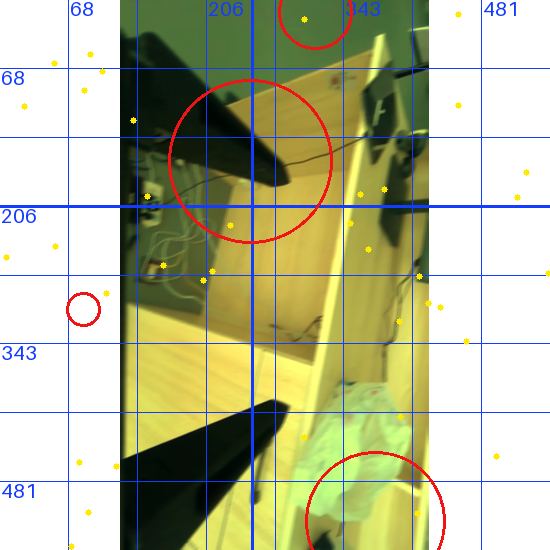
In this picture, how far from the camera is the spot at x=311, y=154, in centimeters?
110.6 cm

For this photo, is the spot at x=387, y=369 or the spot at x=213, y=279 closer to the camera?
The spot at x=387, y=369

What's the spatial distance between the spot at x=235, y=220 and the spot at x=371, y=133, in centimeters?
95.7 cm

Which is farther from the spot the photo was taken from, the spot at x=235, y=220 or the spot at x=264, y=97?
The spot at x=235, y=220

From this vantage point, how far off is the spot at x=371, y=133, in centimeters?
61.9 cm

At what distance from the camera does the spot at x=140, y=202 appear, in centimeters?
112.1 cm

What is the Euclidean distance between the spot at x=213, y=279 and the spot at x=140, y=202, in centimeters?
51.7 cm

